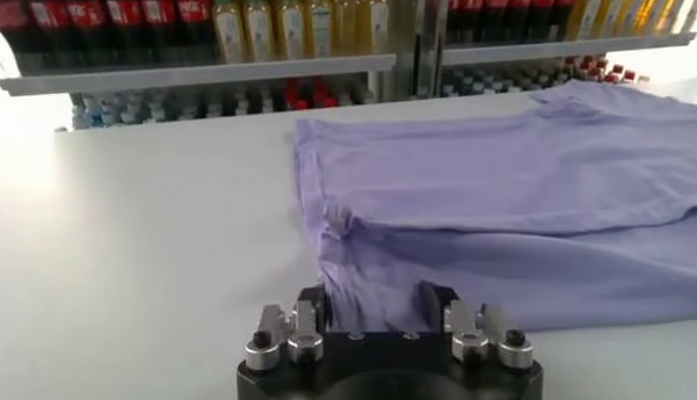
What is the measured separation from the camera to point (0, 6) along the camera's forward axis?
772mm

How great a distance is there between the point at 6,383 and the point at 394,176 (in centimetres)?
27.8

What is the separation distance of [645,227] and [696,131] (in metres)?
0.226

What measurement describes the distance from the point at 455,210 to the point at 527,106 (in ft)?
0.884

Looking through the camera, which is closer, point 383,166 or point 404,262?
point 404,262

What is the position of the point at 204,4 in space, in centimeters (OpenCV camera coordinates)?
(-31.8, -43.3, 85.1)

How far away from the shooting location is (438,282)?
0.855 ft

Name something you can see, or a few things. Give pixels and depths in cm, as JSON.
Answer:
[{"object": "clothes", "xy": [503, 195], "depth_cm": 30.9}]

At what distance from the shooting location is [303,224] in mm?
295

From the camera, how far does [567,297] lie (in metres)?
0.229

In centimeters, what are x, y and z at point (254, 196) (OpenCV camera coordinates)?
(-7.9, -0.3, 32.5)

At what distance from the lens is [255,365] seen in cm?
15.4

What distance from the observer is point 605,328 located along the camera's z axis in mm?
216

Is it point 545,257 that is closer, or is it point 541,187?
point 545,257

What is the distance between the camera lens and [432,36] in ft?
2.881

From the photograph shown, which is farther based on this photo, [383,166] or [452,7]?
[452,7]

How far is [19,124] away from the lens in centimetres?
125.6

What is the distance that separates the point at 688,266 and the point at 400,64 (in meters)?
0.829
